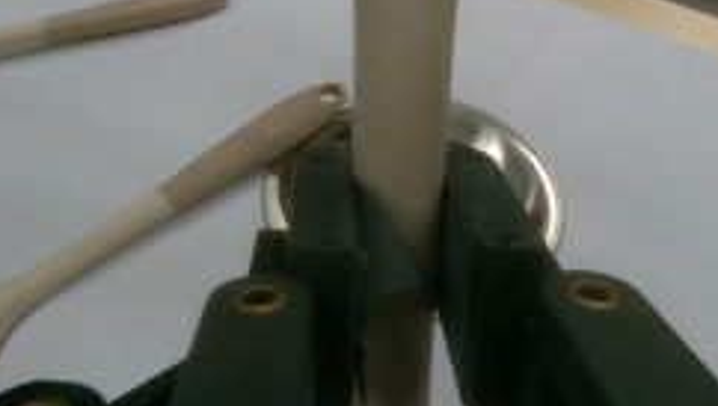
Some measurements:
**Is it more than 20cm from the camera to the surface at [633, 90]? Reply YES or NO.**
YES

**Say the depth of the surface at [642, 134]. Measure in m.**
Depth: 0.362m.

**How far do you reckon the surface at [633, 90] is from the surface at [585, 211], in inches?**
That's roughly 4.3in.

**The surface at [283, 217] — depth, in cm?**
Its depth is about 30.6cm.

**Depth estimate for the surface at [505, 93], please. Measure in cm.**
Approximately 38.0cm.

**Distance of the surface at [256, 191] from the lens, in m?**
Roughly 0.321m from the viewpoint.

